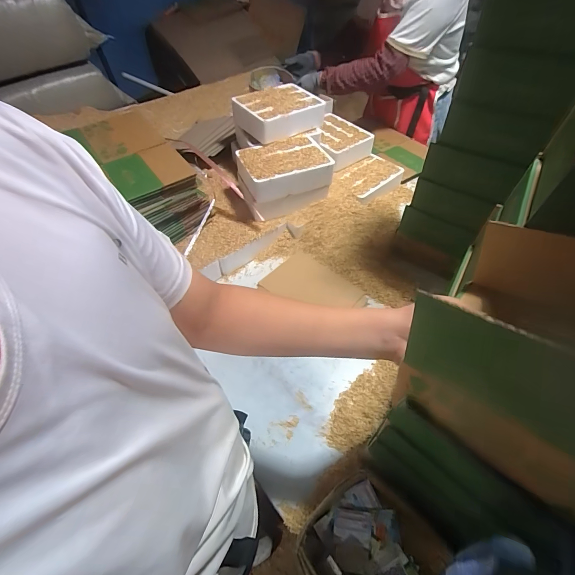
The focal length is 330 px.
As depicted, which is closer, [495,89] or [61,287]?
[61,287]

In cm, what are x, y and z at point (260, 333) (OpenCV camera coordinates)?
(-3.4, 5.9, 41.7)

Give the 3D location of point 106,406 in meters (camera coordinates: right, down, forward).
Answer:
(-0.126, 0.082, 0.227)

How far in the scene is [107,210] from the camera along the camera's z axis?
0.281 m

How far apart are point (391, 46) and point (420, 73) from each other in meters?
0.215

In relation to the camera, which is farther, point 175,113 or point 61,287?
point 175,113

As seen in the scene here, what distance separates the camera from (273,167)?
91.6 cm

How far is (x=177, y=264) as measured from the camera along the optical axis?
37.3 cm

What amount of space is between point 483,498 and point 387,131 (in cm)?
145.0

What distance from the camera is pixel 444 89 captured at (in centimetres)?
134.2

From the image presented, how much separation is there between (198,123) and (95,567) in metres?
1.485

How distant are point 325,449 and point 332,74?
4.163 ft

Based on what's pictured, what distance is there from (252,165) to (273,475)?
2.543 ft

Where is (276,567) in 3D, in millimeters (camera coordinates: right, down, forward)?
(-40, 997, 1164)

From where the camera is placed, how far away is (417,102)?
4.436ft

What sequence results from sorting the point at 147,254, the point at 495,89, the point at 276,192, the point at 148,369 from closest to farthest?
the point at 148,369 < the point at 147,254 < the point at 495,89 < the point at 276,192

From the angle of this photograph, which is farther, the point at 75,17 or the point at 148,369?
the point at 75,17

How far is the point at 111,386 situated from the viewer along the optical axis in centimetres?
23.5

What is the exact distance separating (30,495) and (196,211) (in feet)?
2.727

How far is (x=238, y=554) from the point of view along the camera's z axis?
1.416 ft

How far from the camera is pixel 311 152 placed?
96.9 centimetres

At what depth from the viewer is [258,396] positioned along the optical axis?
726mm

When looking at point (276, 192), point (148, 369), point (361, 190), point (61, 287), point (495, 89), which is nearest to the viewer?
point (61, 287)
